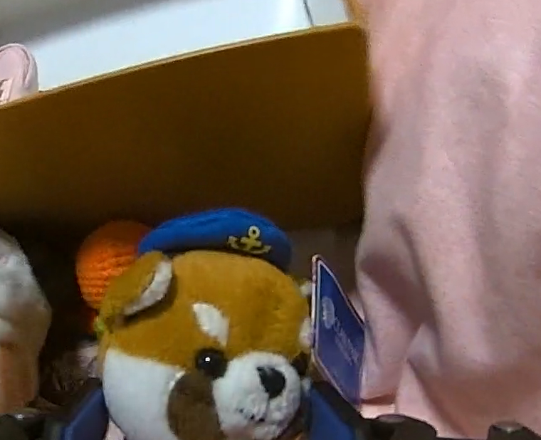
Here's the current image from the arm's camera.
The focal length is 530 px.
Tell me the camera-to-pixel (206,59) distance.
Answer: 0.152 m
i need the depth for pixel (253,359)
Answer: 0.123 m
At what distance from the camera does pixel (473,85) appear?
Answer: 0.137 m
